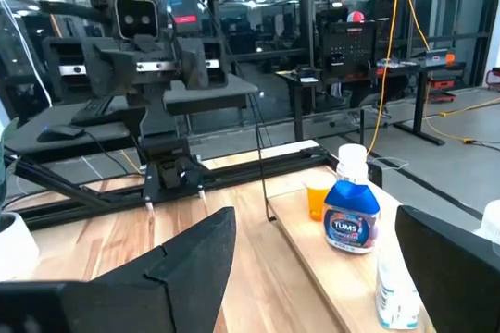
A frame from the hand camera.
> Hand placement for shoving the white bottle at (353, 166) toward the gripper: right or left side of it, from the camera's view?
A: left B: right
B: right
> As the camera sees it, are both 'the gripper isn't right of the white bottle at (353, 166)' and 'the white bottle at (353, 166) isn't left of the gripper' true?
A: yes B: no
A: yes
